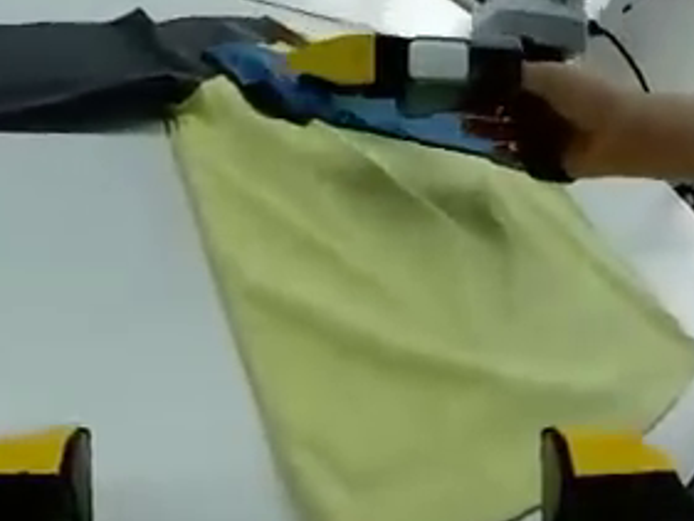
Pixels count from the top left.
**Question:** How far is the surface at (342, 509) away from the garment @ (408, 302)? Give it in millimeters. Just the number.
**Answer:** 111

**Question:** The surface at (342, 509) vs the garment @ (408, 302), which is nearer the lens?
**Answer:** surface at (342, 509)

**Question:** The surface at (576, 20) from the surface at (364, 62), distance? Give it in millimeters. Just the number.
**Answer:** 135

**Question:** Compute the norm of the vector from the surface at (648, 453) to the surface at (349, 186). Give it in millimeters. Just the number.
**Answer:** 224

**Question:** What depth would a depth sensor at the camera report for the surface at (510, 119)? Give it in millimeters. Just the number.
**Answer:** 318

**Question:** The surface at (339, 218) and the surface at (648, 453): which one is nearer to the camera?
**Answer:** surface at (648, 453)

